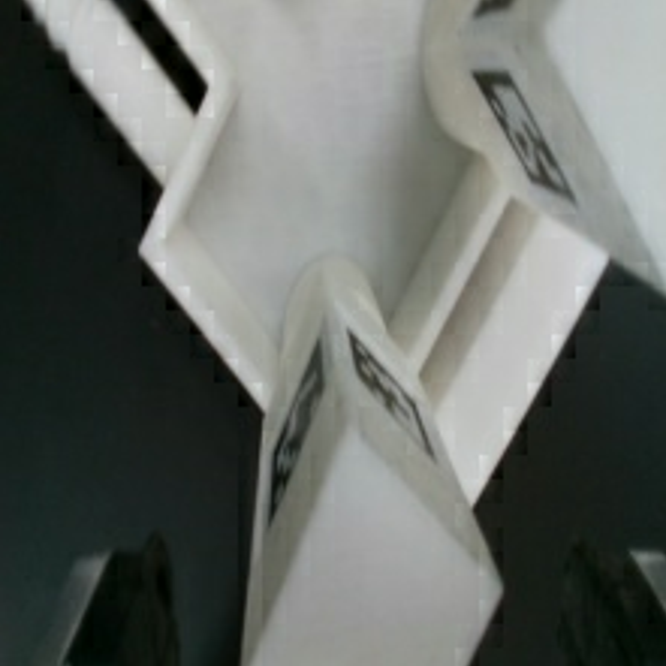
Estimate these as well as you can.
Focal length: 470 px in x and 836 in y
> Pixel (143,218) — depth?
about 15.1 cm
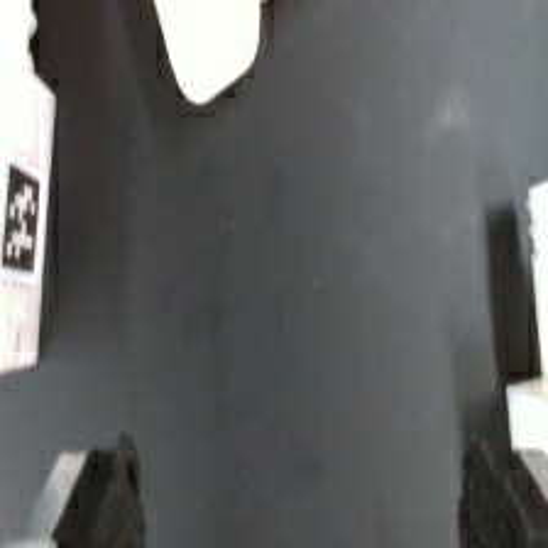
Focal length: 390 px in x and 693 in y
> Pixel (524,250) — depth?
about 17.0 cm
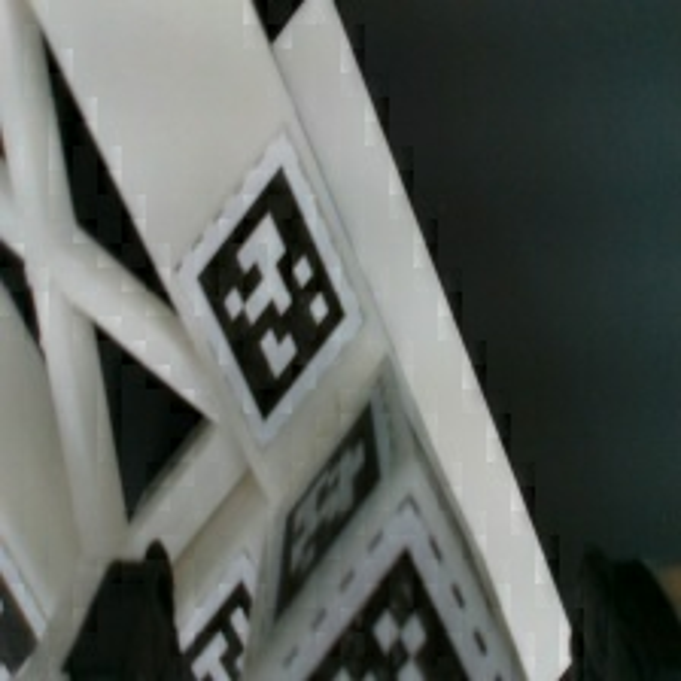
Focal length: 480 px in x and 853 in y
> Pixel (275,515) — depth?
about 9.7 cm
